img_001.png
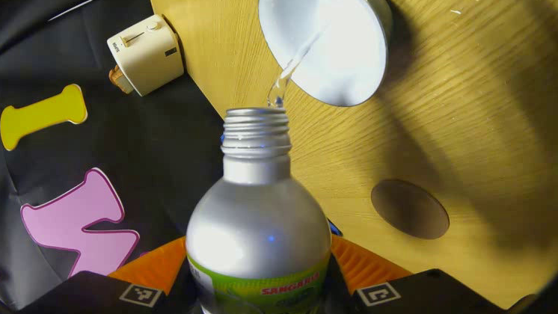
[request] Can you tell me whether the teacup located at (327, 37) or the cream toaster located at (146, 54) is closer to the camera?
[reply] The teacup
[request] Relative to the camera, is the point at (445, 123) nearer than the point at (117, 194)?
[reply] Yep
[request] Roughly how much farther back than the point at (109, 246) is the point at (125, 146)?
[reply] 0.121 meters
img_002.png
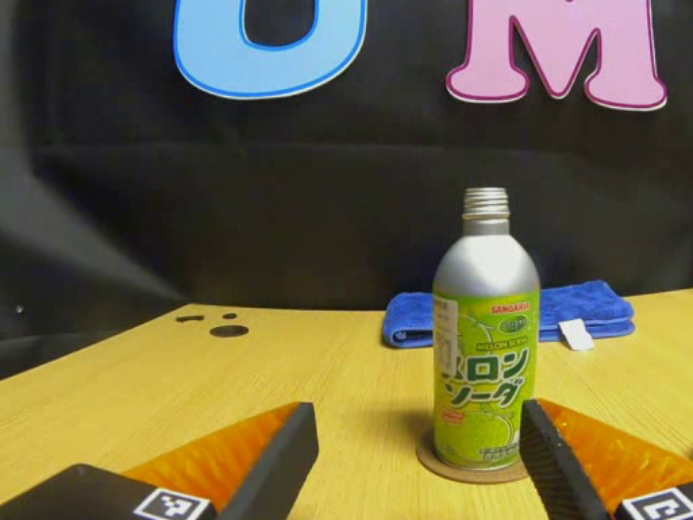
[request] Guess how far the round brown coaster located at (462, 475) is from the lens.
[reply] 0.237 meters
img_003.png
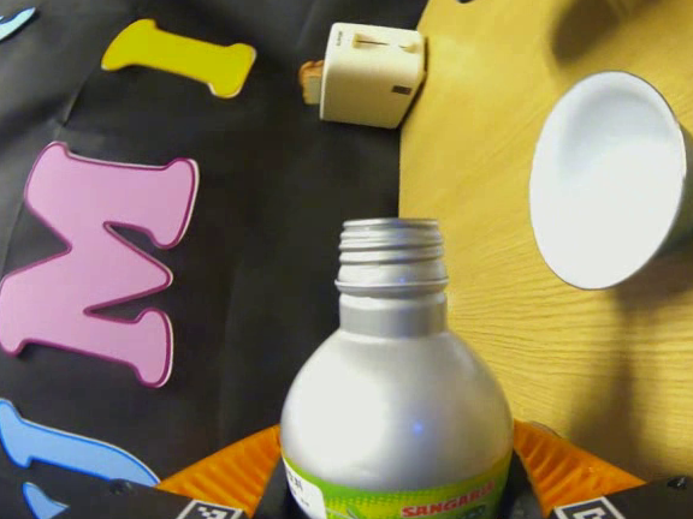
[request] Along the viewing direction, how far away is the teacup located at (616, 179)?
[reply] 0.113 meters
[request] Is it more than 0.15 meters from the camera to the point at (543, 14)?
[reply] Yep
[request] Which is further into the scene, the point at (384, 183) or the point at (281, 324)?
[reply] The point at (384, 183)
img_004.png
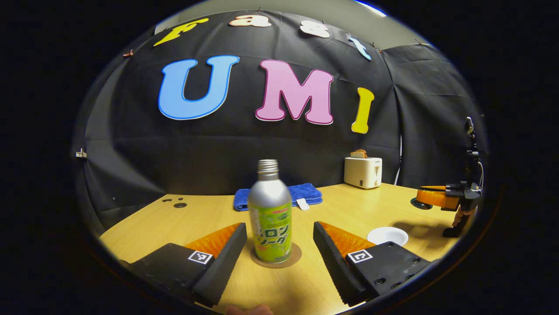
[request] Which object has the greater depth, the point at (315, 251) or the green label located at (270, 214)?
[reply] The point at (315, 251)
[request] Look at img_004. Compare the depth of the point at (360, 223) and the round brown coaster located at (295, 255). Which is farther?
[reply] The point at (360, 223)
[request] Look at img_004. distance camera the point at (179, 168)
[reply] 0.458 meters
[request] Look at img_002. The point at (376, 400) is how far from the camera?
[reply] 0.373 meters
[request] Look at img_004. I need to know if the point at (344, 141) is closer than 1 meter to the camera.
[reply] Yep
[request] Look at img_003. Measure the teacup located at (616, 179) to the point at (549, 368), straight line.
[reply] 0.147 meters
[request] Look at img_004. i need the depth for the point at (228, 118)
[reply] 0.469 meters
